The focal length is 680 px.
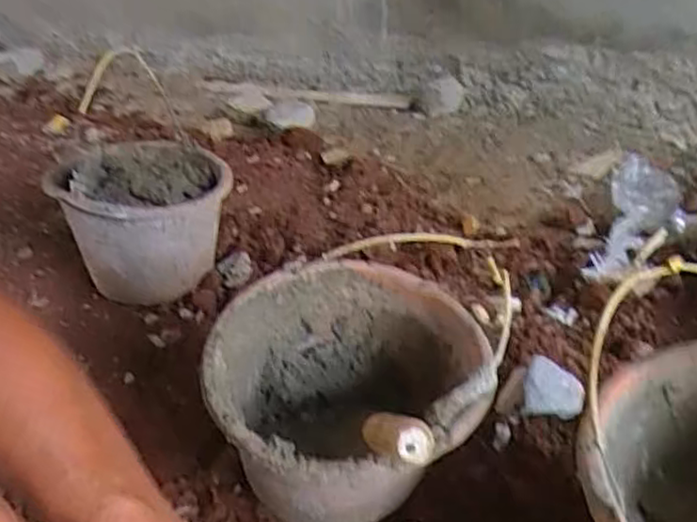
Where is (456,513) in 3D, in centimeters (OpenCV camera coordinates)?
(12.0, 27.9, 74.5)

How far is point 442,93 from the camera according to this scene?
6.176 ft

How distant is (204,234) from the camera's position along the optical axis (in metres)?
1.09

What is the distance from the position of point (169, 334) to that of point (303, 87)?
1.27 m

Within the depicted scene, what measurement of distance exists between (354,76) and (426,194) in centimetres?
84.7

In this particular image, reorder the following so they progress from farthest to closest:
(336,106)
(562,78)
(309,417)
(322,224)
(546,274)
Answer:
1. (336,106)
2. (562,78)
3. (322,224)
4. (546,274)
5. (309,417)

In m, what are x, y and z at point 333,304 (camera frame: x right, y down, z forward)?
(-0.017, 0.050, 0.777)

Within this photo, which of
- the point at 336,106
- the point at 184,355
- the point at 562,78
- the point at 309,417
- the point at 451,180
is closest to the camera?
the point at 309,417

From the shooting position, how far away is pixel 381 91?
201.5 centimetres

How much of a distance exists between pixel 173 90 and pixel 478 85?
3.435 feet

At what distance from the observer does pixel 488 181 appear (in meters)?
1.49

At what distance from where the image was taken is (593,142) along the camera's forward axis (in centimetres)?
154.9

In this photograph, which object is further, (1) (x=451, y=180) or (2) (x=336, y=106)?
(2) (x=336, y=106)

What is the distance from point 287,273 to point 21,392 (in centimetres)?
39.5

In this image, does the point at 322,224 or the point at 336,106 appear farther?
the point at 336,106

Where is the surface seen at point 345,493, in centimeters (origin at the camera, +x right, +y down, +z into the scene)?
(-0.2, 21.0, 61.3)

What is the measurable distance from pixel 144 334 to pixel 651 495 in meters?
0.72

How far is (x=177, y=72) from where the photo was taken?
2.36 meters

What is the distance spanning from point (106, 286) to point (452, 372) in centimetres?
61.2

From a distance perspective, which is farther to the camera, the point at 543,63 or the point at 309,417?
the point at 543,63

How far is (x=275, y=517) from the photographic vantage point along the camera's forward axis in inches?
27.70

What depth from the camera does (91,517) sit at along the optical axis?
1.079ft

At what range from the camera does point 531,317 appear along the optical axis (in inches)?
39.04
